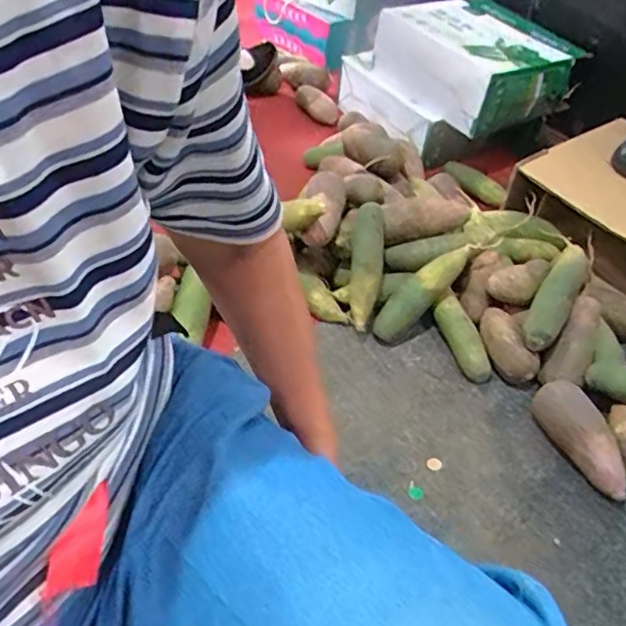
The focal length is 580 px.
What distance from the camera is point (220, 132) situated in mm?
268

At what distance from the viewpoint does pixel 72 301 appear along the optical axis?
216 millimetres

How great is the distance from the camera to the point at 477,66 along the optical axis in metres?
1.120

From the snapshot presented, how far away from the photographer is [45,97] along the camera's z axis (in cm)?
18.3

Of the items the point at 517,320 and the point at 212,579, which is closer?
the point at 212,579

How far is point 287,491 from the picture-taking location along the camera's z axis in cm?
29.2

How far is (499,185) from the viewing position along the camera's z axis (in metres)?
1.168

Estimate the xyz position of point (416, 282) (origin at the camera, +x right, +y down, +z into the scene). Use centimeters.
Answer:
(17.0, -5.0, 93.6)

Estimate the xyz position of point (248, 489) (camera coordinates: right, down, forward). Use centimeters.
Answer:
(-3.4, 9.2, 29.8)

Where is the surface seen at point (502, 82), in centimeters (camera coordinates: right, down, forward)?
(37.6, -45.8, 114.0)

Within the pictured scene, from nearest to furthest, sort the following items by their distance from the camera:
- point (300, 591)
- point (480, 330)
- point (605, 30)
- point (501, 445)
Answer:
point (300, 591) < point (501, 445) < point (480, 330) < point (605, 30)

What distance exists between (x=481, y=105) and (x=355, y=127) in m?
0.255

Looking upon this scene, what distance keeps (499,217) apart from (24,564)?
987 mm

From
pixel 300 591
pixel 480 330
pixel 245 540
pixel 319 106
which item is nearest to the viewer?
pixel 300 591

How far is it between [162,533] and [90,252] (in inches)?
7.04

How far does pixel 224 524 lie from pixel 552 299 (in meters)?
0.745

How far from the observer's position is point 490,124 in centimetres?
112.6

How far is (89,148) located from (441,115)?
1101mm

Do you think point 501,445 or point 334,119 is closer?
point 501,445

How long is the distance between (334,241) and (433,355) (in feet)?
0.846

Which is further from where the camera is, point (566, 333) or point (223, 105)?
point (566, 333)

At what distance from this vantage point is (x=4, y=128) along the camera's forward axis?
180 mm

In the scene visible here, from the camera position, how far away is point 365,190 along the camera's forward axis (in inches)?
39.46
